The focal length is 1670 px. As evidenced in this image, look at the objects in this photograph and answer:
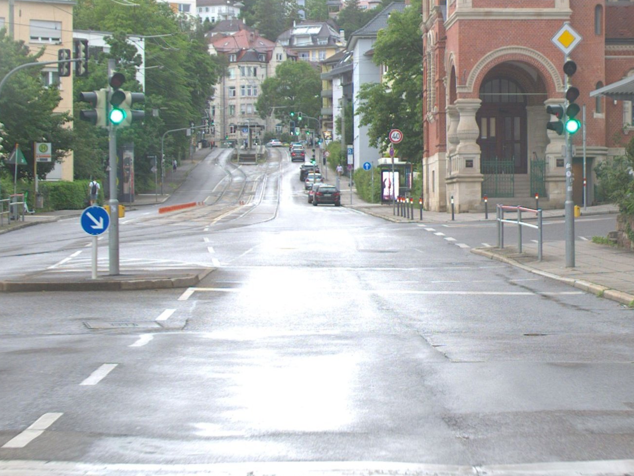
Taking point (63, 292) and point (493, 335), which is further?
point (63, 292)

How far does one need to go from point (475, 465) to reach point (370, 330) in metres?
7.85

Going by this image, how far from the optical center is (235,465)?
29.0 feet

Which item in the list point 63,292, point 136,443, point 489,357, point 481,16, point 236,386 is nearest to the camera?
point 136,443

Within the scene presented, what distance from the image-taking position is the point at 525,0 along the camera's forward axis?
6665 centimetres

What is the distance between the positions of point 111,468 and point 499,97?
6319 cm

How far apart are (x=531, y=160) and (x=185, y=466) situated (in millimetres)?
63199

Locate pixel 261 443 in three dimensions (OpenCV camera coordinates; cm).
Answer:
(-32, 118, 969)

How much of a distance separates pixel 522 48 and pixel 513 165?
6.22m

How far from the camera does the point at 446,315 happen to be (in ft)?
62.7

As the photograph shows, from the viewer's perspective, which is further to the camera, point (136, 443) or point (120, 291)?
point (120, 291)

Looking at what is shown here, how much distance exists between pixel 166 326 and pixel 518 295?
695cm

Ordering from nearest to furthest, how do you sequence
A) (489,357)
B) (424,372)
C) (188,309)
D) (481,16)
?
(424,372)
(489,357)
(188,309)
(481,16)

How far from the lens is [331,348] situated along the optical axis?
1498cm

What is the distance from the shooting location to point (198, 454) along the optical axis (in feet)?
30.2

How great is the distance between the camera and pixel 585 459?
29.7 ft

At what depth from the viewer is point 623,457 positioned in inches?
358

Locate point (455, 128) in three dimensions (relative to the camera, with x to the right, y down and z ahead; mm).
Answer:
(6225, -4846, 74901)

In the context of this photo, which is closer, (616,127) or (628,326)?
(628,326)

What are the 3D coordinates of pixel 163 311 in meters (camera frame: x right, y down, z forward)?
(-1.79, 0.86, 19.68)

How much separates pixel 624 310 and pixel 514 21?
158 ft

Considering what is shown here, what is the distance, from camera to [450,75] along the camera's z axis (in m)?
77.5

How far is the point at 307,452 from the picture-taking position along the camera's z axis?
9338 mm
